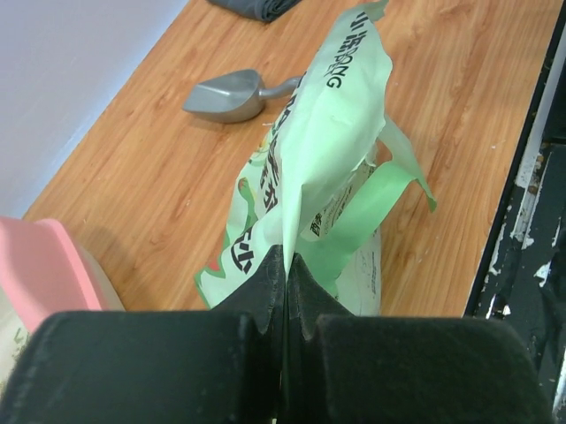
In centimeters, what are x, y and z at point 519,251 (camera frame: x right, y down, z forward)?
(19.5, 3.1, 28.9)

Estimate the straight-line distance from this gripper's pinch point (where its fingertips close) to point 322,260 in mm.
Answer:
30

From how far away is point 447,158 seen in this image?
0.35 meters

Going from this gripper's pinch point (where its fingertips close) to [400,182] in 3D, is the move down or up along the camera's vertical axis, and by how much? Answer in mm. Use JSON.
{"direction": "up", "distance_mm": 35}

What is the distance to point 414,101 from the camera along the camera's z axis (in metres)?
0.40

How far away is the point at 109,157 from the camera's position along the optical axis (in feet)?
1.96

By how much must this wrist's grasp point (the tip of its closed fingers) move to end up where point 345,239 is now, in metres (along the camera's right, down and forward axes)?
(0.030, -0.006, 0.027)

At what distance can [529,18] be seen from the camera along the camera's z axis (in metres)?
0.40

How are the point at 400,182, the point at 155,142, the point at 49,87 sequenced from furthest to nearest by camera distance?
the point at 49,87 → the point at 155,142 → the point at 400,182

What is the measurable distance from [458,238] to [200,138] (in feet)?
1.26

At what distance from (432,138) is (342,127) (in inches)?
10.60

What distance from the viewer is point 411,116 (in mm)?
395

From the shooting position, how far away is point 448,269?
0.30m

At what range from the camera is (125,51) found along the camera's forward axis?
71.1cm

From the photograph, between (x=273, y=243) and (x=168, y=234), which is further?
(x=168, y=234)

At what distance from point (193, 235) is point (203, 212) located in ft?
0.11

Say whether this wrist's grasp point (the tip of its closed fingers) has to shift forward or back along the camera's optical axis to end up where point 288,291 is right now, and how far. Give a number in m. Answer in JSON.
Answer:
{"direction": "back", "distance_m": 0.051}

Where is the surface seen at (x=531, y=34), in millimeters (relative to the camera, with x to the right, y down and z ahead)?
(275, -205, 385)

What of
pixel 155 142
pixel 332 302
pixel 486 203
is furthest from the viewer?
pixel 155 142

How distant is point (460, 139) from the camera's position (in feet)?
1.18

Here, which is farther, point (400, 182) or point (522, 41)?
point (522, 41)

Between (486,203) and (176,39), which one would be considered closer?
(486,203)

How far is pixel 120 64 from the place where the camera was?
2.330 ft

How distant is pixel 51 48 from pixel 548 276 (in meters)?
0.79

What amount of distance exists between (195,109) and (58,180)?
0.32 m

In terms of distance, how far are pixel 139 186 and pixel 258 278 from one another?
47.8 cm

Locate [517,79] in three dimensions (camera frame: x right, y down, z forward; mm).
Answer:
(245, -145, 365)
